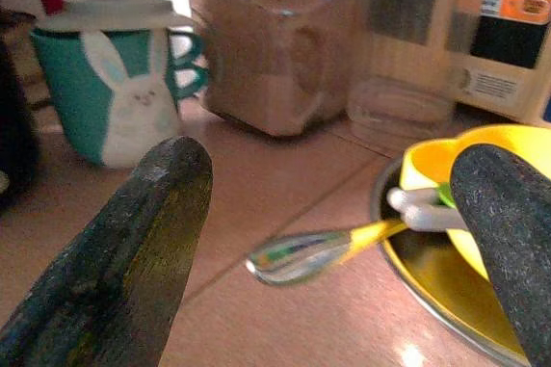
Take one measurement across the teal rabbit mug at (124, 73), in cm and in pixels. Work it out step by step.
Real span: about 10.3 cm
Edge pixels: (52, 98), (202, 47)
Apparent span = sqrt((202 - 52)^2 + (98 - 47)^2) = 158 px
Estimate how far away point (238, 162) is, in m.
0.286
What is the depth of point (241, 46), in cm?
27.7
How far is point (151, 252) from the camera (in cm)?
6.5
